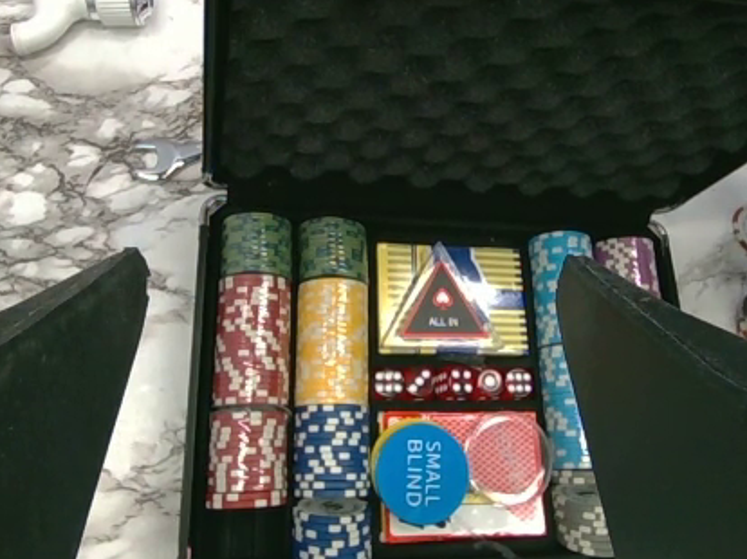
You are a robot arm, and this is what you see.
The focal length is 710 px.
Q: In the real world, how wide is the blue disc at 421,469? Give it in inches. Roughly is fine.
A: roughly 2 in
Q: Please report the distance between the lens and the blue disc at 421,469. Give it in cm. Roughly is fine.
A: Estimated at 37 cm.
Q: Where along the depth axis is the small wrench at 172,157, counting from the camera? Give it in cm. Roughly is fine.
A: Approximately 44 cm.
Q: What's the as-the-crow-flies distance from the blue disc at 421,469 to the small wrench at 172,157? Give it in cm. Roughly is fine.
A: ~24 cm
